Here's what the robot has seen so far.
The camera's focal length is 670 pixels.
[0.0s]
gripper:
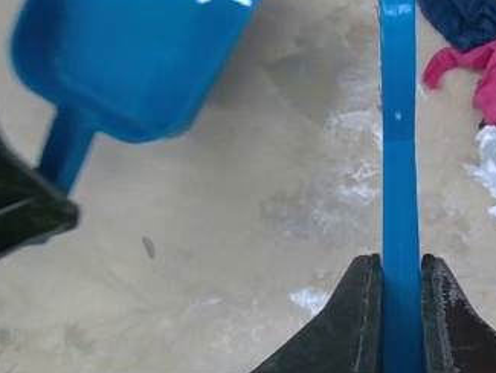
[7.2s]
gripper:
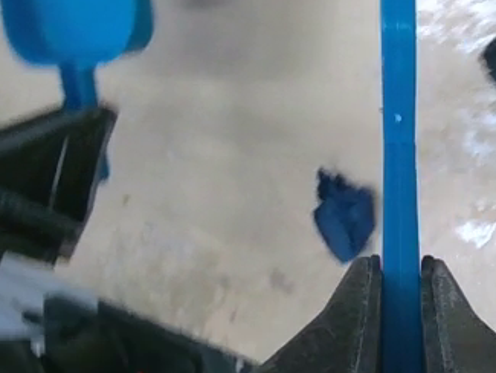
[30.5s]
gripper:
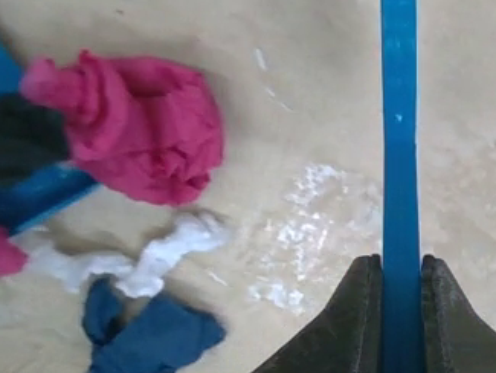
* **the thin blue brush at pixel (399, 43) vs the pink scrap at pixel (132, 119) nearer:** the thin blue brush
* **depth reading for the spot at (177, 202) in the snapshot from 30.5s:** 26 cm
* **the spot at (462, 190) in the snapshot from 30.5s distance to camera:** 30 cm
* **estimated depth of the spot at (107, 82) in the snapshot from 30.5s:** 24 cm
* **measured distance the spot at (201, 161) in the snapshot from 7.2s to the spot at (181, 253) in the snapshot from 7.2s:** 8 cm
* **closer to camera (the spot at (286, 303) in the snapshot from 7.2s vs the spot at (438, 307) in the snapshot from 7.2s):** the spot at (438, 307) in the snapshot from 7.2s
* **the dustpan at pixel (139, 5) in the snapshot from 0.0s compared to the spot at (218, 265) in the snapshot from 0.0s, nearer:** the dustpan at pixel (139, 5) in the snapshot from 0.0s
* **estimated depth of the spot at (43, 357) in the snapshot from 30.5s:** 31 cm
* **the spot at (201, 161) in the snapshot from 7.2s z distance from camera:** 51 cm
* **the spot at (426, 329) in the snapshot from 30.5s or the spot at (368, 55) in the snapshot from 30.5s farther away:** the spot at (368, 55) in the snapshot from 30.5s
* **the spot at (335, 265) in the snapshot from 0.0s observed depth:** 39 cm
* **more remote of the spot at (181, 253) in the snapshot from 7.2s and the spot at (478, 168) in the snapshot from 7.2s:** the spot at (181, 253) in the snapshot from 7.2s
